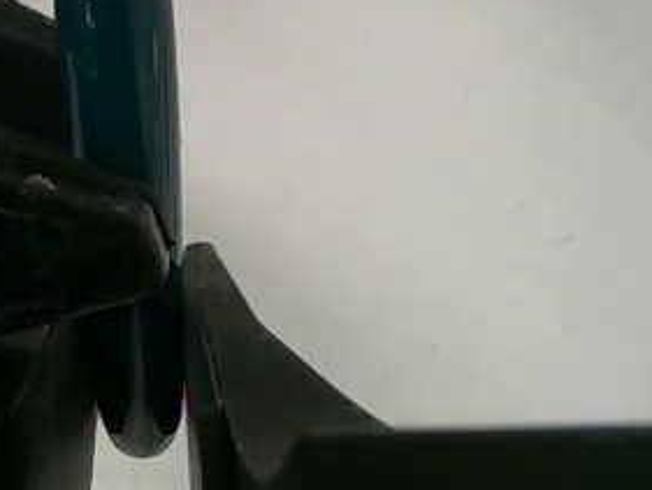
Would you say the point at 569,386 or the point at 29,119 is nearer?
the point at 29,119

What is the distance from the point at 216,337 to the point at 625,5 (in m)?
0.327

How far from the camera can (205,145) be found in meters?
0.453

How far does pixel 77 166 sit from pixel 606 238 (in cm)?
30.5

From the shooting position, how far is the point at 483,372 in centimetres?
37.7

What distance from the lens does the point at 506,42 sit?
39.9 cm

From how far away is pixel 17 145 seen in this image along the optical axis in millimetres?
88

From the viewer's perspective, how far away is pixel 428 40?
1.357 feet

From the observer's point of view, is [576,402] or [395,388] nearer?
[576,402]

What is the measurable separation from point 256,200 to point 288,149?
2.8 cm

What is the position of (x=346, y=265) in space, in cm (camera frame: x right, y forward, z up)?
(0.8, 40.9, -0.8)

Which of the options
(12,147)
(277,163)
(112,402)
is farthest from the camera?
(277,163)

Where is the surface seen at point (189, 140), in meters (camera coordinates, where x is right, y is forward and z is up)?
(-0.069, 0.458, 0.053)

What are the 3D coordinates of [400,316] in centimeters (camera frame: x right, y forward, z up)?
(2.9, 39.5, -2.9)

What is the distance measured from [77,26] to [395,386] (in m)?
0.321

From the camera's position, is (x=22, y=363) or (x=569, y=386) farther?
(x=569, y=386)

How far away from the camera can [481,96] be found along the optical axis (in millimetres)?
399

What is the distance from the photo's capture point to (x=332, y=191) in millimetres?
419

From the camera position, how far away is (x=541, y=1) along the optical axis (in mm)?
395

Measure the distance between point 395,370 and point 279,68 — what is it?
154 mm

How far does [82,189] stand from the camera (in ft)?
0.299

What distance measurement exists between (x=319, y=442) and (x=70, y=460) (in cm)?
7.0

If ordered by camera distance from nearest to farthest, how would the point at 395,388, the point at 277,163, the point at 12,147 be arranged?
1. the point at 12,147
2. the point at 395,388
3. the point at 277,163
